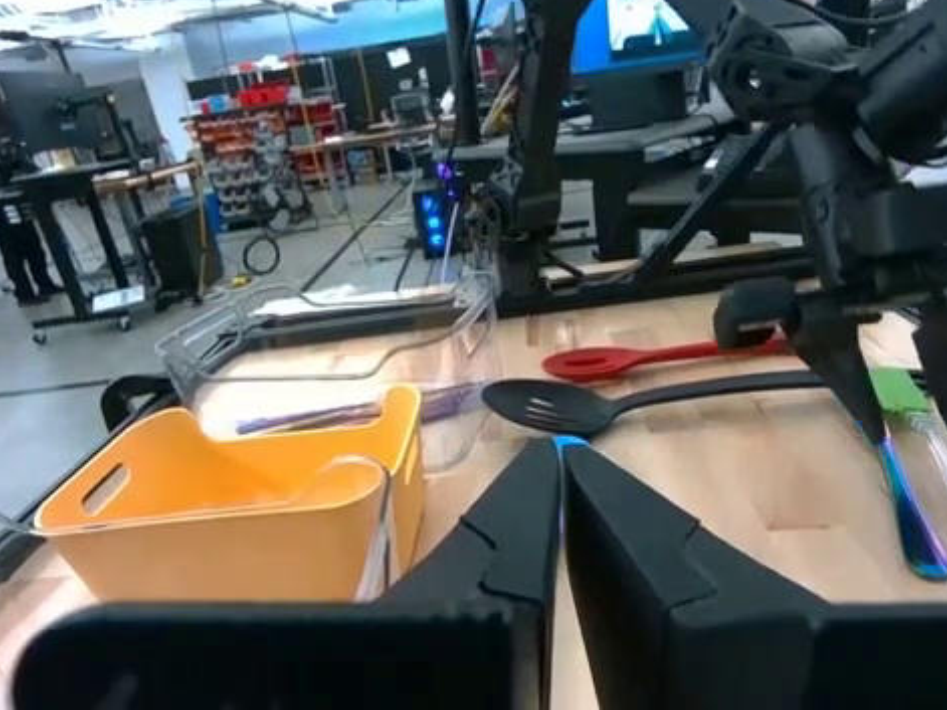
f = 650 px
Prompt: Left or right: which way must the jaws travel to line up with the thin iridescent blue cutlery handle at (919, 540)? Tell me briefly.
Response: Should be right.

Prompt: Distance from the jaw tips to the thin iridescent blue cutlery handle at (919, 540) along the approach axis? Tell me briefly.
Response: 18.2 centimeters ahead.

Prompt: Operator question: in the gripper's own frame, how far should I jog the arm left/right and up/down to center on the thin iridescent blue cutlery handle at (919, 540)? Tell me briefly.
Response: Shift 20.6 centimeters to the right and 14.9 centimeters down.

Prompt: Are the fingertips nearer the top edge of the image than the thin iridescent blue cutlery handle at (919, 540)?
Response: Yes.

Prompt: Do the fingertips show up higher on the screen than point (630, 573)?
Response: Yes.

